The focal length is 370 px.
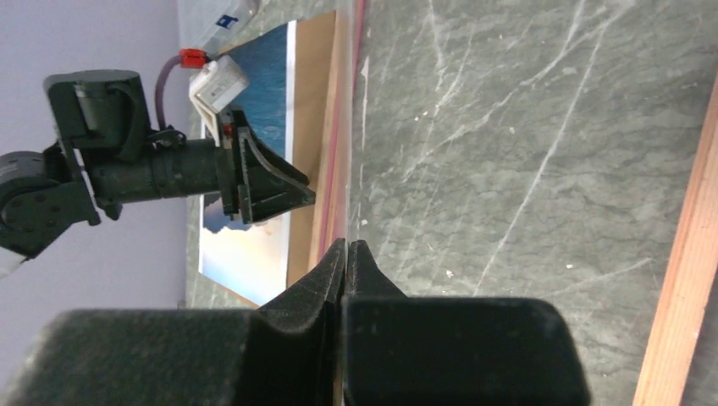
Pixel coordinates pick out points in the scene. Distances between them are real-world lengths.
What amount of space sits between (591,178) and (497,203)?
68 millimetres

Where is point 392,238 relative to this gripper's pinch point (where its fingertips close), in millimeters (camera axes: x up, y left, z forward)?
(-18, -33, 220)

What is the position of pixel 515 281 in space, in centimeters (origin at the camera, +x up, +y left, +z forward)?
(-6.2, -11.6, 28.3)

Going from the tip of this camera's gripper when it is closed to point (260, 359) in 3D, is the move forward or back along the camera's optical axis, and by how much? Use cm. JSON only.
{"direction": "back", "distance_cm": 11.3}

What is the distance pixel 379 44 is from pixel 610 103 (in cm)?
22.5

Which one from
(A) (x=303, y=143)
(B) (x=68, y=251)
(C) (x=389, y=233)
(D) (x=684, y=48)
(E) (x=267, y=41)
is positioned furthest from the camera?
(B) (x=68, y=251)

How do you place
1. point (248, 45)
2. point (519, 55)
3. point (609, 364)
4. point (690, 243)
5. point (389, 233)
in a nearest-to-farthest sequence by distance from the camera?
1. point (690, 243)
2. point (609, 364)
3. point (519, 55)
4. point (389, 233)
5. point (248, 45)

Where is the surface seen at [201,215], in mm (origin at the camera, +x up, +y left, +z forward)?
(-27, 316, 704)

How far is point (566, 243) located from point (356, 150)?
0.228m

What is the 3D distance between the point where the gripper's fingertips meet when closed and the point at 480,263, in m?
0.186

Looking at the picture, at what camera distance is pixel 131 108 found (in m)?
0.308

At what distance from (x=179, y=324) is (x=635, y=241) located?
271 mm

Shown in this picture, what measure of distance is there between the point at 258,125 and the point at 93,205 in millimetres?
269

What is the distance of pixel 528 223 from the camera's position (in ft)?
0.902

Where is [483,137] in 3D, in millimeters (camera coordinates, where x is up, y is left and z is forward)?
(52, -97, 300)

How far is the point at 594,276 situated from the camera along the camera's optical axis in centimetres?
24.5

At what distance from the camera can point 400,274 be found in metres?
0.362

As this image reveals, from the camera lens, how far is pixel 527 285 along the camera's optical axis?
10.87 inches

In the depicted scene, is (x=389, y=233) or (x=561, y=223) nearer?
(x=561, y=223)

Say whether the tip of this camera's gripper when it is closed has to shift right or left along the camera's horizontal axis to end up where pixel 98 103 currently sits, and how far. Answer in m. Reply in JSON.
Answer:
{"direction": "left", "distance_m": 0.209}

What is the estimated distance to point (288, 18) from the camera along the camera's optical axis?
0.490 meters

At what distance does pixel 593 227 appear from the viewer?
24.5cm

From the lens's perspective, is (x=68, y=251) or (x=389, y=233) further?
(x=68, y=251)

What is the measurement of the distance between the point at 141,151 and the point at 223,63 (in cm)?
11.0

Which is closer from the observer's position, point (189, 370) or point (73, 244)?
point (189, 370)

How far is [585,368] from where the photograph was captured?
0.249 metres

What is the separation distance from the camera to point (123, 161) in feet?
1.070
